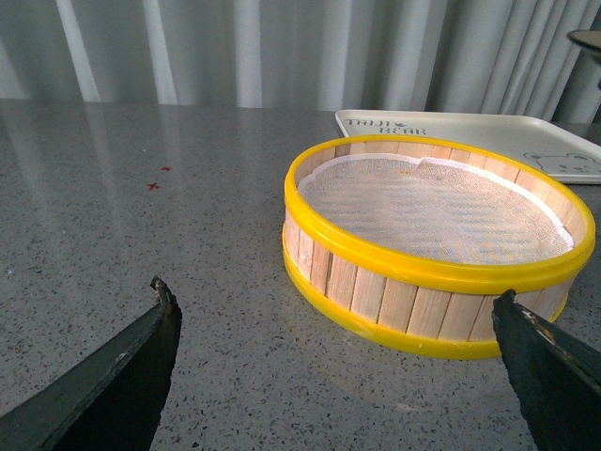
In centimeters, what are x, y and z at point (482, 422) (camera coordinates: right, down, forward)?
(9.4, 9.9, 19.2)

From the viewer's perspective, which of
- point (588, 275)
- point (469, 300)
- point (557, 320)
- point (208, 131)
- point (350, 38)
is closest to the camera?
point (469, 300)

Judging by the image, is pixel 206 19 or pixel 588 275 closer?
pixel 588 275

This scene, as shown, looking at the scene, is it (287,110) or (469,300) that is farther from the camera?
(287,110)

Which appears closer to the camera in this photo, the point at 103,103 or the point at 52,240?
the point at 52,240

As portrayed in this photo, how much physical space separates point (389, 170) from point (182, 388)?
0.902ft

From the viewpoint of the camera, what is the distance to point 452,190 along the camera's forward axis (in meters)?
0.361

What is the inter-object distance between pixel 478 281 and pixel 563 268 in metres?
0.056

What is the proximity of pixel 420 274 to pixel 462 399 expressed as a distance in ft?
0.243

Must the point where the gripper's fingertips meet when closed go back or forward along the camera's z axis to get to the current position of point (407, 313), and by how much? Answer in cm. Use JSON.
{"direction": "forward", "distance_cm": 11.1}

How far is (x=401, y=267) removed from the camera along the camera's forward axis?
0.200 metres

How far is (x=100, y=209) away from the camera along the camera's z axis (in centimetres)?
35.9

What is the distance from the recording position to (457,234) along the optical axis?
0.296 metres

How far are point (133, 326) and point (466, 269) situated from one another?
0.165 meters

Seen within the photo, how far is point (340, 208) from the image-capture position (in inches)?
12.62

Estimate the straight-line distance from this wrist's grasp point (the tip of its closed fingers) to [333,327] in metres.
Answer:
0.148

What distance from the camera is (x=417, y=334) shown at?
0.717ft

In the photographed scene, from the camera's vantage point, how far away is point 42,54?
0.669 m

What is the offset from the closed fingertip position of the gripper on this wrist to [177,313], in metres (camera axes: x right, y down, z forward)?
(-0.040, 0.000, -0.006)

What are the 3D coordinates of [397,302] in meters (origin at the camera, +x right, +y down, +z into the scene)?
(0.055, 0.040, 0.212)

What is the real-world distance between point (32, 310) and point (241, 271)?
14.0cm

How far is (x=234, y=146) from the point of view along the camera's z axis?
523 millimetres

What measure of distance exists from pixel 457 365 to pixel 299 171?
179mm

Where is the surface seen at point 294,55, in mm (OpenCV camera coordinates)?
(-11, -320, 681)

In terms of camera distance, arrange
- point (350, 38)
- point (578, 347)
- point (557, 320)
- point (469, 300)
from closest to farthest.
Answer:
1. point (578, 347)
2. point (469, 300)
3. point (557, 320)
4. point (350, 38)

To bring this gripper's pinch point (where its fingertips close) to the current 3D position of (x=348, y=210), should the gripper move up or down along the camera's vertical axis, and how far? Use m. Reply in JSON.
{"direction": "up", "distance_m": 0.038}

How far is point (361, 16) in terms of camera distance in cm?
62.5
